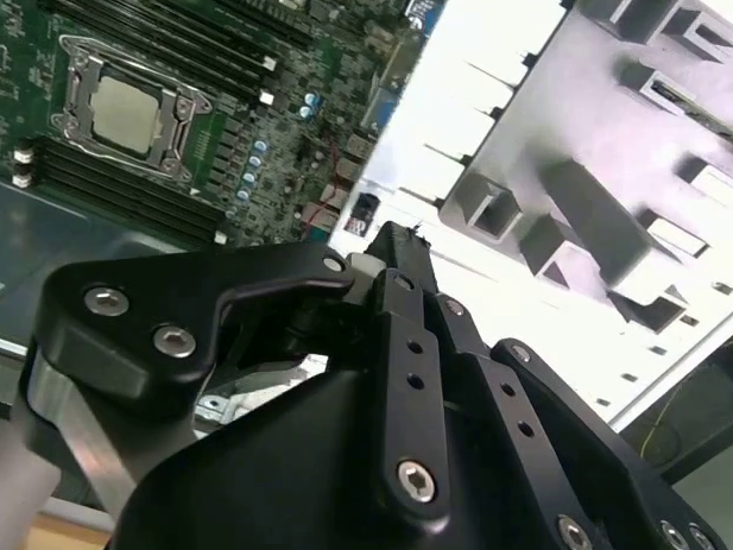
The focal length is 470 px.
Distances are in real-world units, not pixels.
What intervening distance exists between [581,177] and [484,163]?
2.71 inches

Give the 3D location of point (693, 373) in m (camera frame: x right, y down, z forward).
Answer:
(1.060, 0.320, 1.508)

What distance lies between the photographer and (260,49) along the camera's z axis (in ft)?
0.995

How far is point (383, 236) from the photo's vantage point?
0.527 ft

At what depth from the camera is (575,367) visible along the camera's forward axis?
0.464m

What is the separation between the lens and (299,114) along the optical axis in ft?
1.067

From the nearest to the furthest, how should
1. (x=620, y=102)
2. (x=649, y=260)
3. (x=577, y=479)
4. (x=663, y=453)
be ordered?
(x=577, y=479) < (x=649, y=260) < (x=620, y=102) < (x=663, y=453)

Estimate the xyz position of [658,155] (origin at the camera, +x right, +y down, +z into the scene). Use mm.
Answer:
(214, -88, 341)

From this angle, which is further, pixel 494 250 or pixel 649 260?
pixel 494 250

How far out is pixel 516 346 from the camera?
4.72 inches

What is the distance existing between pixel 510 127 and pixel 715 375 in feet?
5.279

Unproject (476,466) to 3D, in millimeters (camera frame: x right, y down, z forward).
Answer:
(19, 33, 80)

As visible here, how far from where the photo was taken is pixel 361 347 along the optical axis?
4.15 inches

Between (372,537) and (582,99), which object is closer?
(372,537)

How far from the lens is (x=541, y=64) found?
31.4cm

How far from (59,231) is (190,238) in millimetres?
91

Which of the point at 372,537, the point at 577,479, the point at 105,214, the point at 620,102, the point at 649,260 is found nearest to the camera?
the point at 372,537

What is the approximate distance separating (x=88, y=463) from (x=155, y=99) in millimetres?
307

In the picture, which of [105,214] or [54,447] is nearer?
[54,447]

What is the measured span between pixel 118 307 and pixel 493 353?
0.085 m

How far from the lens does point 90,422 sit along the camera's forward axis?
0.068 m

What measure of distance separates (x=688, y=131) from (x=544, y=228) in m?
0.117

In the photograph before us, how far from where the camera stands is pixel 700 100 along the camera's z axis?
1.052 ft
